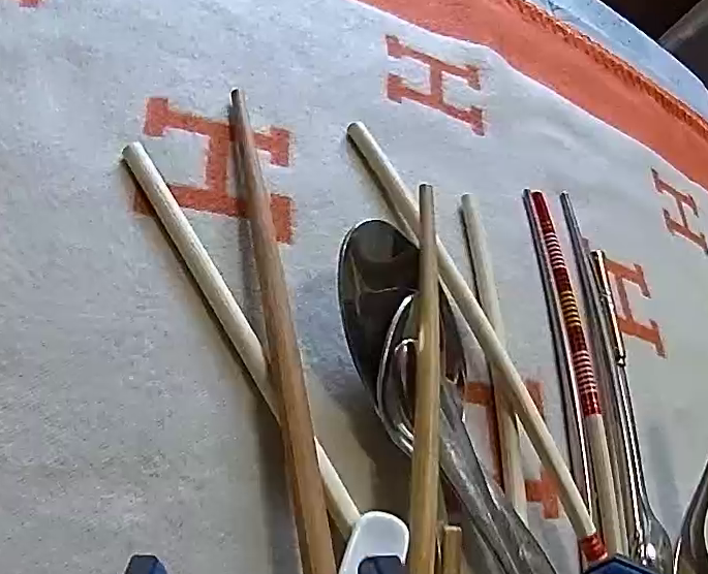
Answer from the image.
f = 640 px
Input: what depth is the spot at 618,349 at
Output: 22.9 centimeters.
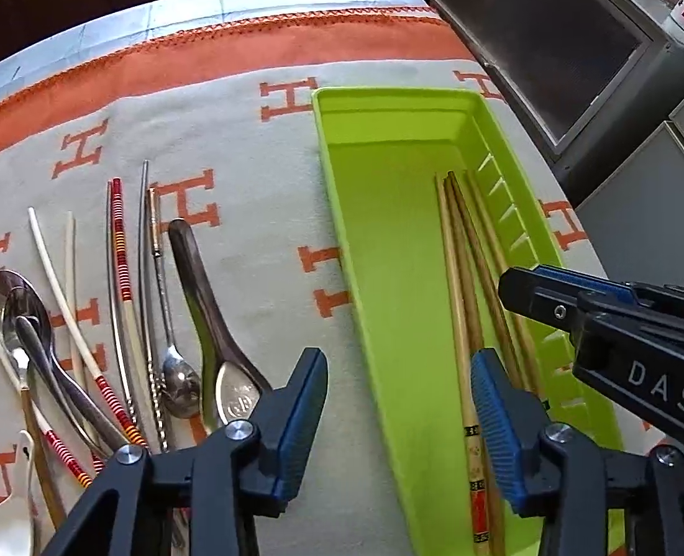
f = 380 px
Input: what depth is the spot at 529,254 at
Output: 20.4 centimeters.
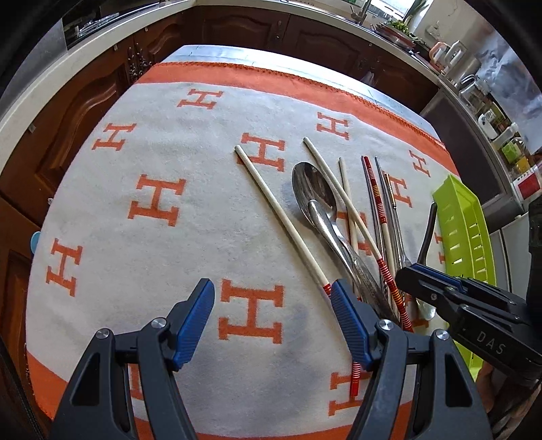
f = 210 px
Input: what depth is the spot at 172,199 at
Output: 15.9 centimeters.
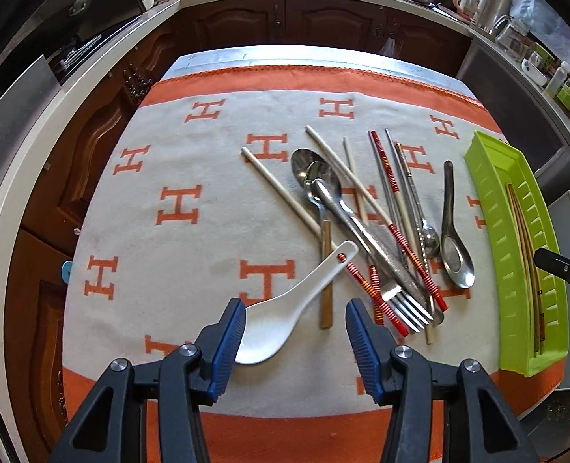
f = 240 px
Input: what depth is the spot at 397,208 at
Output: 22.4 centimeters.
